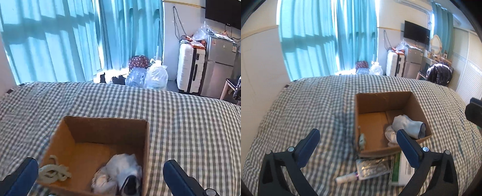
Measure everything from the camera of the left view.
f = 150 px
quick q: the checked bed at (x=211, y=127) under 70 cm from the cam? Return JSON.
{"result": true}
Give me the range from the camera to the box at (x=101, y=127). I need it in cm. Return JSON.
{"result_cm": 37.4}
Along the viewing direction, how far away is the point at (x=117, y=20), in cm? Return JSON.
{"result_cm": 197.3}
